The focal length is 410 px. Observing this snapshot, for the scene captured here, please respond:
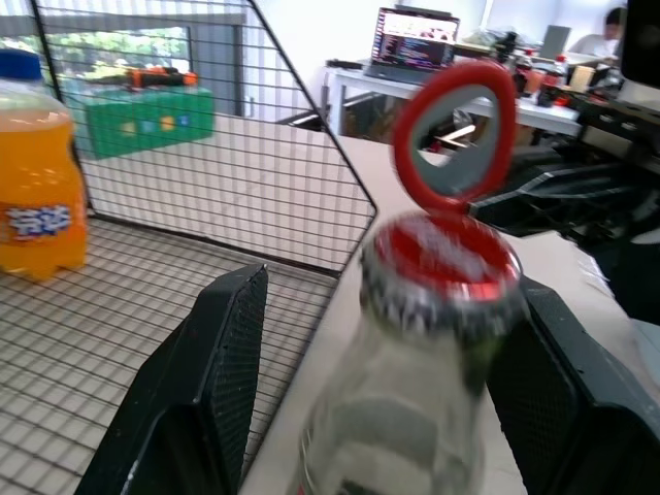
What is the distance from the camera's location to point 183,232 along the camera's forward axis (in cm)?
38.1

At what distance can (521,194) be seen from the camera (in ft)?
0.437

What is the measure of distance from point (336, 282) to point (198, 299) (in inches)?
10.57

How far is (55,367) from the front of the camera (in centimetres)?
24.5

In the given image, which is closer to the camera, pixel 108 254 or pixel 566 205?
pixel 566 205

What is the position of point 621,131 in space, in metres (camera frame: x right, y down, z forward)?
(0.114, -0.046, 0.157)

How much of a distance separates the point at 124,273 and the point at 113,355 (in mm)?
93

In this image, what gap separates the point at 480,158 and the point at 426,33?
1.459 meters

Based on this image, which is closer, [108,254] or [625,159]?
[625,159]

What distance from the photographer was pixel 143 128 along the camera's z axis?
0.546 metres

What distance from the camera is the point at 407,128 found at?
0.114m

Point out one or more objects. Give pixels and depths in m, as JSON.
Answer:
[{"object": "cap", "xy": [446, 259], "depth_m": 0.074}]

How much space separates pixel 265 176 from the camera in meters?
0.513

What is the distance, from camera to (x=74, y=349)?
25.9 cm

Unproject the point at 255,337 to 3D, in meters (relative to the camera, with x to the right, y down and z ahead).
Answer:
(-0.015, 0.018, 0.084)

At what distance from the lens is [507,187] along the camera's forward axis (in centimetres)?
13.6

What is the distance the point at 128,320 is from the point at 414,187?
0.798ft

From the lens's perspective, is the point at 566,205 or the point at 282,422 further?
the point at 282,422
